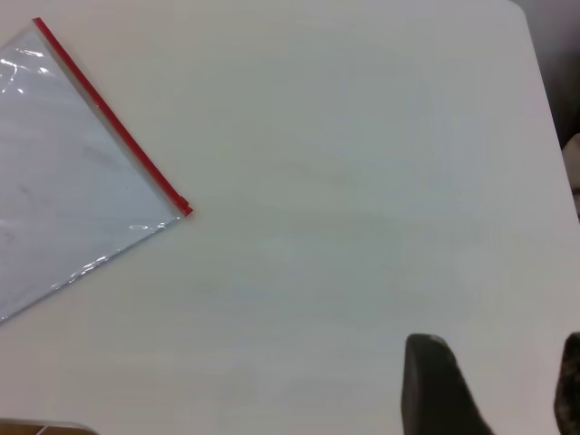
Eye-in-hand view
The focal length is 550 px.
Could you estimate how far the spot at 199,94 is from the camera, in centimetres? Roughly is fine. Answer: About 63 centimetres.
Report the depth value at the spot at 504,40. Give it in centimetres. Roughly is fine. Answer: Approximately 68 centimetres.
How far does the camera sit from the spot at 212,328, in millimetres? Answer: I'd say 484 millimetres.
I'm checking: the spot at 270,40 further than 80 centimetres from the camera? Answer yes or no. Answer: No
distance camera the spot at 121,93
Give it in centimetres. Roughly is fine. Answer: Estimated at 63 centimetres.
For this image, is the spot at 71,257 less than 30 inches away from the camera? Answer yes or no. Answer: Yes
